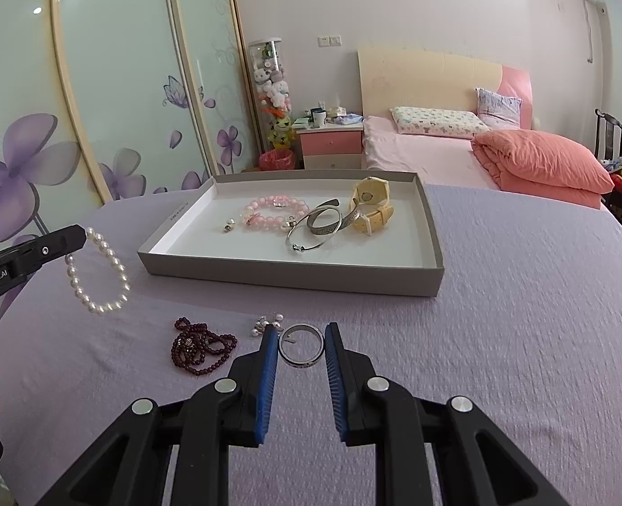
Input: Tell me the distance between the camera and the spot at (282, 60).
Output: 179.2 cm.
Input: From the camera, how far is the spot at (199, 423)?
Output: 5.4 cm.
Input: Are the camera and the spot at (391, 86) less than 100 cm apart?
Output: No.
